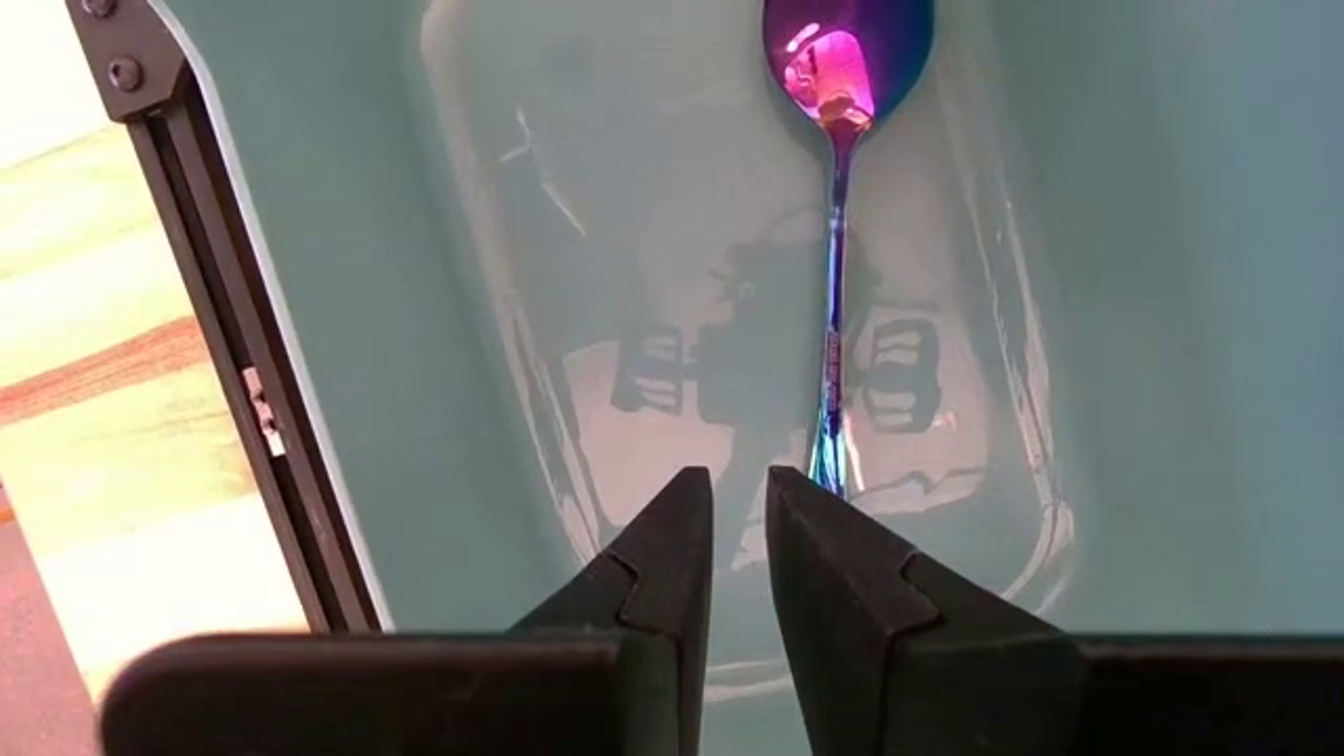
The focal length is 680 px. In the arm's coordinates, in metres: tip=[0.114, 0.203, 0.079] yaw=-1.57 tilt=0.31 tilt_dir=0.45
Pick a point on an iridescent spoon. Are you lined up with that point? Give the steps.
Iridescent spoon: at (847, 45)
Where the gripper would land: (756, 429)
Gap right in the image ≈ 0.023 m
Gap up in the image ≈ 0.101 m
Image right, in the arm's axes = (cos(yaw), sin(yaw)) = (cos(-1.57), sin(-1.57)) = (0.001, -1.000)
Image up, in the arm's axes = (-sin(yaw), cos(yaw)) = (1.000, 0.001)
Move = gap right * image right + gap up * image up = 0.023 * (0.001, -1.000) + 0.101 * (1.000, 0.001) = (0.101, -0.023) m
New position = tip + move = (0.114, 0.203) + (0.101, -0.023) = (0.215, 0.180) m
Length of the move = sqrt(0.101^2 + (-0.023)^2) = 0.104 m
Lined up (within 0.02 m)? 0.104 >= 0.02, so no
